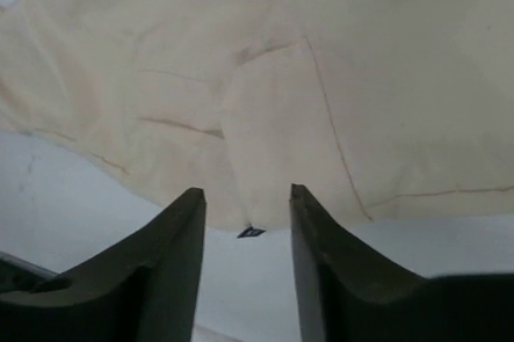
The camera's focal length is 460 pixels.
Direction in the image for moving the dark tag @ (252, 231) to the trousers @ (412, 29)? Answer up or down.
up
Horizontally, relative to the trousers @ (412, 29), is the dark tag @ (252, 231) left or right in the picture?
left
Advancing 20 cm: do the gripper fingertips pass the trousers @ (412, 29)?
yes
